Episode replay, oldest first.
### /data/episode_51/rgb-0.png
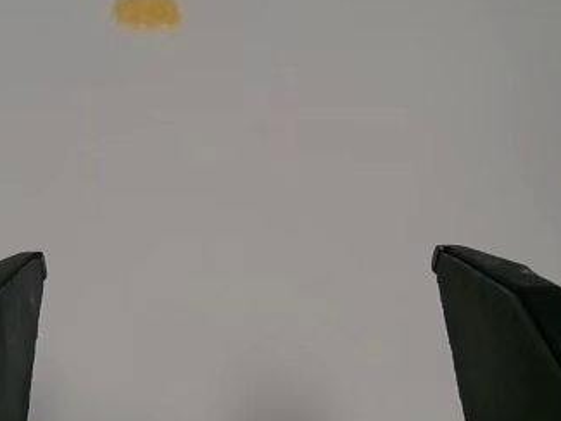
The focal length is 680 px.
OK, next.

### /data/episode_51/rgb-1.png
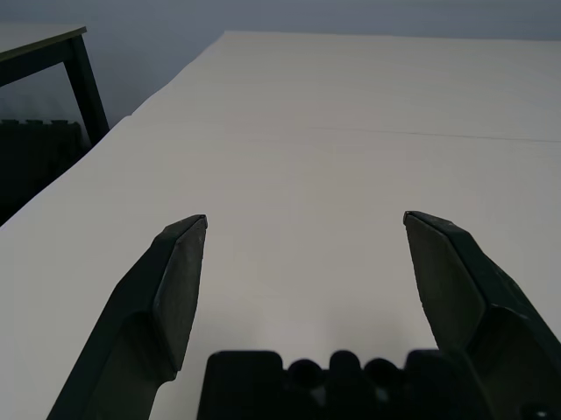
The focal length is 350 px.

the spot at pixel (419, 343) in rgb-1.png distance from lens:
17.8cm.
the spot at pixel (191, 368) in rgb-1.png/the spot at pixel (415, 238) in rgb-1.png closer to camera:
The spot at pixel (415, 238) in rgb-1.png.
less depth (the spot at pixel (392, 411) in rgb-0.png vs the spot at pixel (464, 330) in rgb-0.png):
The spot at pixel (464, 330) in rgb-0.png.
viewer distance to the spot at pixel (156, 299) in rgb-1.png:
7.9cm.
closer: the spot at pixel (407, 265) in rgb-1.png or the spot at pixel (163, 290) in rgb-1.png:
The spot at pixel (163, 290) in rgb-1.png.
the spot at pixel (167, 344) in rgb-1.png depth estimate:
8.4cm.
